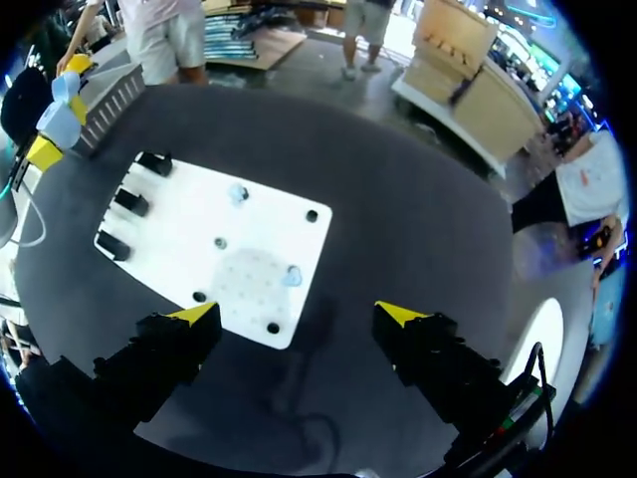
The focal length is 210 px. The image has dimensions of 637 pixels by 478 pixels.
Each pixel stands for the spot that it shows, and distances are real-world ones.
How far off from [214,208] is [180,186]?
0.06 metres

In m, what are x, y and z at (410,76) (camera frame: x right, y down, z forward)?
(0.808, -1.209, 1.144)

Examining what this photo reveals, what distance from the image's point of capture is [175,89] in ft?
0.95

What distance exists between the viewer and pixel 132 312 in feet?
0.58

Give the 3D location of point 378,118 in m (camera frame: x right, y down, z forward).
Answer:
(0.523, -0.824, 1.296)

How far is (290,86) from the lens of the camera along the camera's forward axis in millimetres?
1324

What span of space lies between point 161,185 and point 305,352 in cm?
25.9

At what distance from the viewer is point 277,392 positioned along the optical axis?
173 millimetres

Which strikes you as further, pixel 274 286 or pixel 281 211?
pixel 281 211

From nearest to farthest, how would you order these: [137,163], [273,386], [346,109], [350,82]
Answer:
[273,386] < [137,163] < [346,109] < [350,82]

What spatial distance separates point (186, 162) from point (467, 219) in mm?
419

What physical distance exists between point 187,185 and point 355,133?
24.1 cm

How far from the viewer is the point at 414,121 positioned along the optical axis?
132.9cm

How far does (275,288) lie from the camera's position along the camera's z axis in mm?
200

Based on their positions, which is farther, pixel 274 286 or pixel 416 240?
pixel 416 240

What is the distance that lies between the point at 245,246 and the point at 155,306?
0.13 meters

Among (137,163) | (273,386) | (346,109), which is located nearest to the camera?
(273,386)

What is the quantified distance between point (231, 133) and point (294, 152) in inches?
3.77

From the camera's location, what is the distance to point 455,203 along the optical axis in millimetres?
264

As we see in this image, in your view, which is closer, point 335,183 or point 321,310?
point 321,310

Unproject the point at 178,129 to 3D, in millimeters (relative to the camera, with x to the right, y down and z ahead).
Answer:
(-198, -160, 256)

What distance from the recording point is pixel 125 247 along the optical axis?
0.586ft

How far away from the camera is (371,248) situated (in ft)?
0.76
